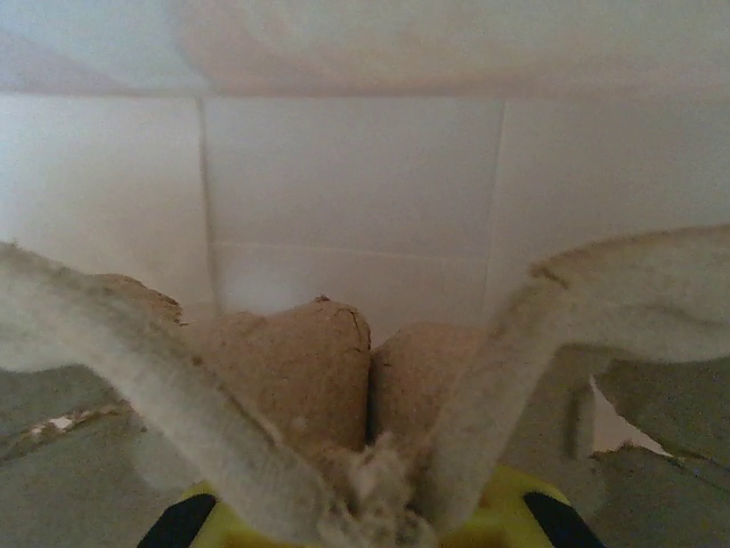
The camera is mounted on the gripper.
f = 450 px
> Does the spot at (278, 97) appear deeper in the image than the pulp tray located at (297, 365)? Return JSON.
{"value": true}
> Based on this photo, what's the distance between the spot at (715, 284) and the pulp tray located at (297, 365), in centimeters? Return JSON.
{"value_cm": 6.7}
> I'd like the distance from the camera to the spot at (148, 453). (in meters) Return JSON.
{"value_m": 0.104}
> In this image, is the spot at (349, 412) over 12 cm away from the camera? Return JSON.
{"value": false}
